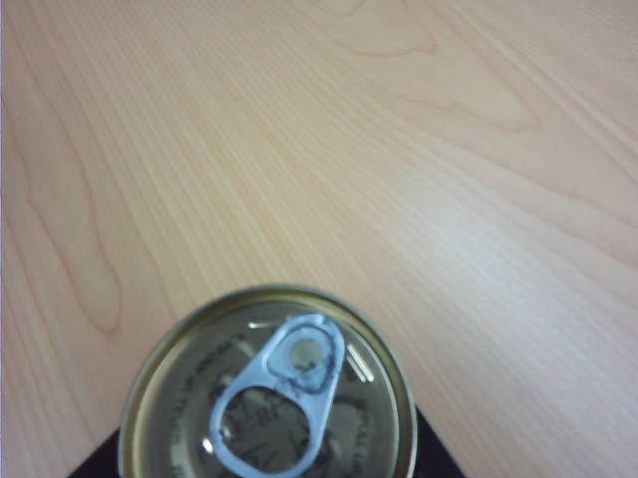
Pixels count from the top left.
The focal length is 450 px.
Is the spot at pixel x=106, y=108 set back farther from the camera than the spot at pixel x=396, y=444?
yes
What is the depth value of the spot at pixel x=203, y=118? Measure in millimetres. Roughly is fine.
around 243 mm
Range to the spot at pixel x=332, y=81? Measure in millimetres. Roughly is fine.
around 251 mm
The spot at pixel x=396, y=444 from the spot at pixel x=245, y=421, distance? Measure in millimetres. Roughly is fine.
around 30 mm
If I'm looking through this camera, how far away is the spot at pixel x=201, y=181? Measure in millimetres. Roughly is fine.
around 221 mm
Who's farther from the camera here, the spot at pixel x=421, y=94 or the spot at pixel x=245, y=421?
the spot at pixel x=421, y=94
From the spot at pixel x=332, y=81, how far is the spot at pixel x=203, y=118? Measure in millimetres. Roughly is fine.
around 73 mm
